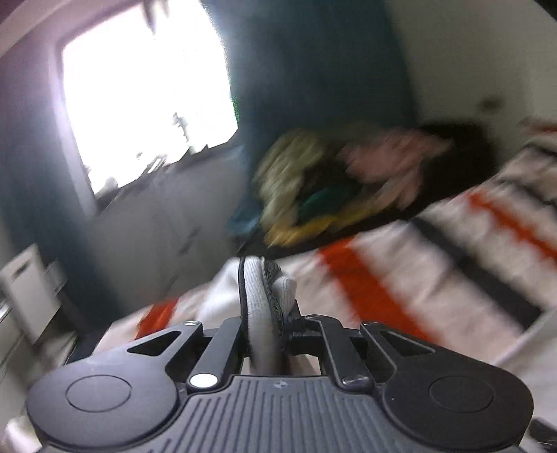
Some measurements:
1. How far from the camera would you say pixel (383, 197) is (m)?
Estimated at 1.119 meters.
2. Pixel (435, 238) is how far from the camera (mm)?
I'd say 455 millimeters.
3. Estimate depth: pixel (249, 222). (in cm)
I'd estimate 137.1 centimeters.
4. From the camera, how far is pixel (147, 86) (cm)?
I'd estimate 138.5 centimeters.
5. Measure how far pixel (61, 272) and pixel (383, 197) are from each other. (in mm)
It comes to 2053 millimeters.
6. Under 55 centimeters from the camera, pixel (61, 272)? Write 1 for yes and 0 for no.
0
